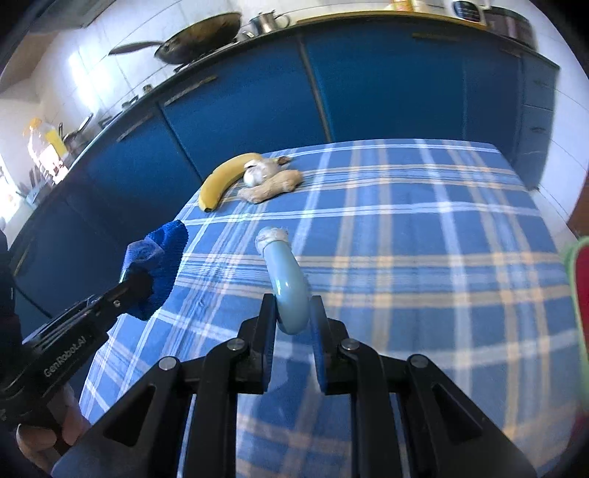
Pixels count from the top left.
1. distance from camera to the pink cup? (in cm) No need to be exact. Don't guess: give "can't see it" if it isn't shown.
can't see it
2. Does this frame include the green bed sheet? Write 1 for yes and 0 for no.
0
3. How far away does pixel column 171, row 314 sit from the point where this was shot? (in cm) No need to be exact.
22
